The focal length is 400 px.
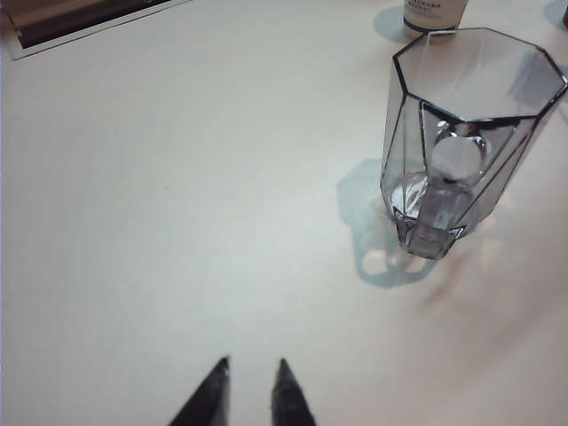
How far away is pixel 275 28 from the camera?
42.7 centimetres

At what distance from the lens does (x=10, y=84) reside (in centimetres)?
38.8

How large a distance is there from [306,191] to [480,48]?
136 millimetres

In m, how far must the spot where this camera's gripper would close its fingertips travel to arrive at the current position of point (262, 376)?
0.127

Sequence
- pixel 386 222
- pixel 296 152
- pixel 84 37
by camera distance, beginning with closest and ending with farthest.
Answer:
pixel 386 222 → pixel 296 152 → pixel 84 37

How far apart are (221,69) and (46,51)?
19.5 centimetres

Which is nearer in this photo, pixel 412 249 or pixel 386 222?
pixel 412 249

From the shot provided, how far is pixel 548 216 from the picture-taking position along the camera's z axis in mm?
265

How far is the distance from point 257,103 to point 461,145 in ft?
0.712

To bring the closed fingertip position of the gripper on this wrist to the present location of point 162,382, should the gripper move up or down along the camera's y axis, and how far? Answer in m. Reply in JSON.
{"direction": "down", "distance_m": 0.051}

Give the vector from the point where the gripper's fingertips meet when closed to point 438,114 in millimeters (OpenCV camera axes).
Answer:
(74, -81, 82)

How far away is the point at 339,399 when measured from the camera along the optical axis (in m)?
0.204

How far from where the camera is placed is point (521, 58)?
20.9 centimetres

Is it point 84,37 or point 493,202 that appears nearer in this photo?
point 493,202

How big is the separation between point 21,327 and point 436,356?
236 millimetres

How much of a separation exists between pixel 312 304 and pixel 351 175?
106 mm

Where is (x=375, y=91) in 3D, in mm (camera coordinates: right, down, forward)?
(74, -107, 353)

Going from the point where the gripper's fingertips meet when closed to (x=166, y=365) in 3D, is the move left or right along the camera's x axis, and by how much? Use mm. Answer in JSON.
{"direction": "left", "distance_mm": 58}

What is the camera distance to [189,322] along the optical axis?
23.3 centimetres

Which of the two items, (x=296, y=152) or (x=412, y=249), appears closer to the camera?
(x=412, y=249)

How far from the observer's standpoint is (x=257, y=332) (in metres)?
0.227

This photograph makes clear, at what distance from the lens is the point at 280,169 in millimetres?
303

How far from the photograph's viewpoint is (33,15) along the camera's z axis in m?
0.473

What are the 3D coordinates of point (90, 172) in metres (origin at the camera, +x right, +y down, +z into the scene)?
(-0.154, -0.032, 0.310)

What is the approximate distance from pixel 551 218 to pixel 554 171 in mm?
44

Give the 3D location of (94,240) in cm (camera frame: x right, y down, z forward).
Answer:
(-13.2, 1.7, 27.2)

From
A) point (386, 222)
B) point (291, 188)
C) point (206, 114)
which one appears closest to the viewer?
point (386, 222)
